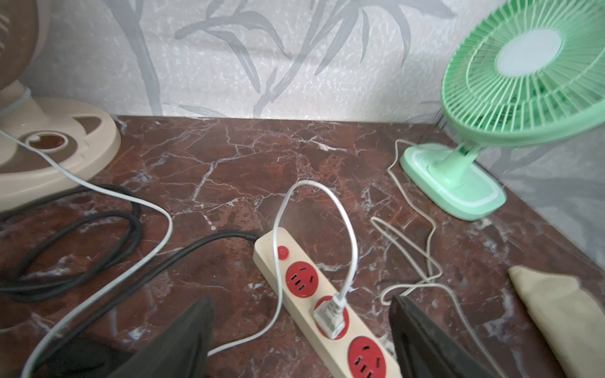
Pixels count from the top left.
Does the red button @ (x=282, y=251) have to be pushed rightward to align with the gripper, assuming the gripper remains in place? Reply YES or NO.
YES

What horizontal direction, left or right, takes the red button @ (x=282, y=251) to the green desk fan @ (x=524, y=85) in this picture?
right

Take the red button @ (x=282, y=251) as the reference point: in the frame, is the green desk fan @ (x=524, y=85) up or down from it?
up

